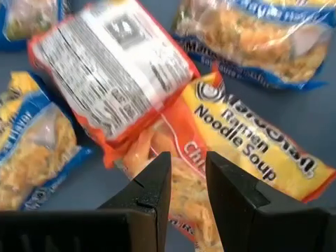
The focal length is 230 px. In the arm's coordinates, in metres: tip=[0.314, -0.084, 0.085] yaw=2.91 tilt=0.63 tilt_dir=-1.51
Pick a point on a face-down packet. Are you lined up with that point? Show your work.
Face-down packet: at (117, 77)
Going straight down, the gripper lands at: (202, 169)
Offset right in the picture ≈ -0.066 m
Offset up in the picture ≈ 0.074 m
Picture right, in the arm's axes = (cos(yaw), sin(yaw)) = (cos(2.91), sin(2.91)) = (-0.973, 0.230)
Picture up, in the arm's axes = (-sin(yaw), cos(yaw)) = (-0.230, -0.973)
Move = offset right × picture right + offset up × picture up = -0.066 × (-0.973, 0.230) + 0.074 × (-0.230, -0.973) = (0.047, -0.087) m
Goal = tip + move = (0.314, -0.084) + (0.047, -0.087) = (0.361, -0.171) m
Length of the move = √(0.047² + (-0.087)²) = 0.099 m
Lined up (within 0.02 m)? 0.099 ≥ 0.02, so no
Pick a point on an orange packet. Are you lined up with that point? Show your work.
Orange packet: at (242, 151)
Going straight down, the gripper lands at: (202, 169)
Offset right in the picture ≈ 0.028 m
Offset up in the picture ≈ 0.012 m
Picture right, in the arm's axes = (cos(yaw), sin(yaw)) = (cos(2.91), sin(2.91)) = (-0.973, 0.230)
Picture up, in the arm's axes = (-sin(yaw), cos(yaw)) = (-0.230, -0.973)
Move = offset right × picture right + offset up × picture up = 0.028 × (-0.973, 0.230) + 0.012 × (-0.230, -0.973) = (-0.030, -0.005) m
Goal = tip + move = (0.314, -0.084) + (-0.030, -0.005) = (0.284, -0.089) m
Length of the move = √((-0.030)² + (-0.005)²) = 0.030 m
Lined up (within 0.02 m)? 0.030 ≥ 0.02, so no
